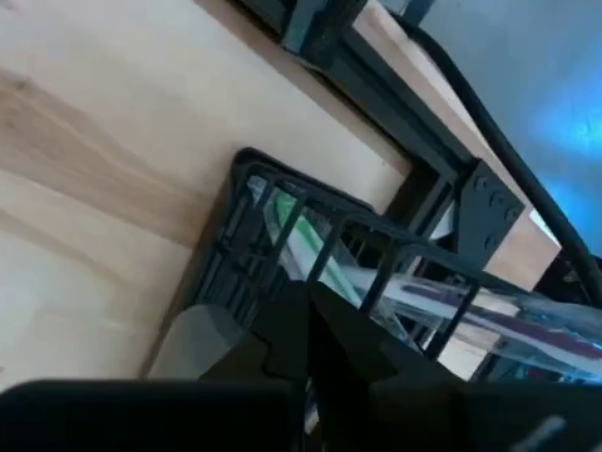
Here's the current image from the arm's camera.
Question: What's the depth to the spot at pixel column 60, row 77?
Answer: 13.4 cm.

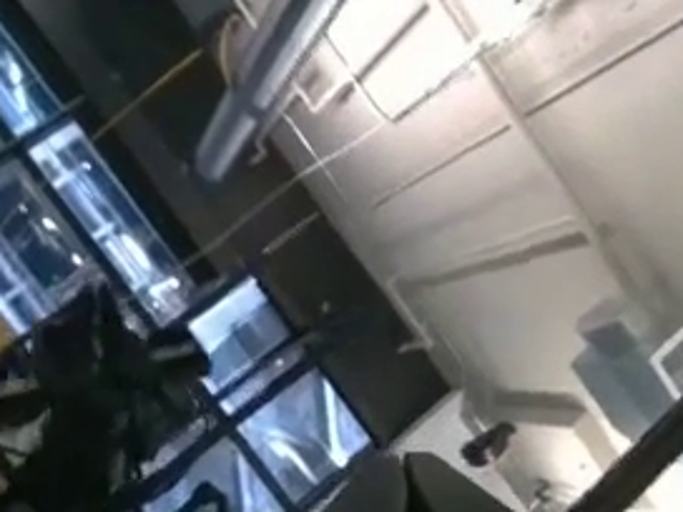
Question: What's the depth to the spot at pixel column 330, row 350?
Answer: 410.1 cm.

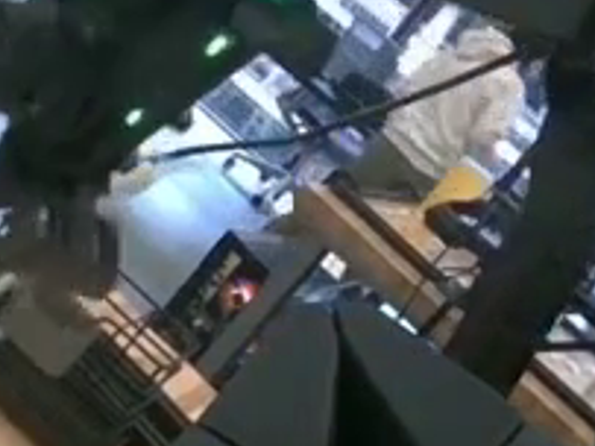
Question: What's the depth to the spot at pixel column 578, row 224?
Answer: 56.3 cm.

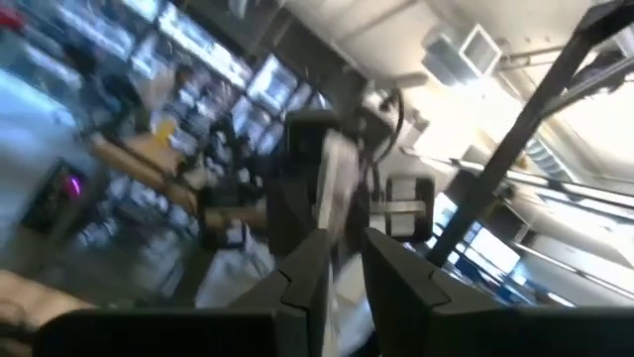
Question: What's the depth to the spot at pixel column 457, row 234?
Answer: 59.9 cm.

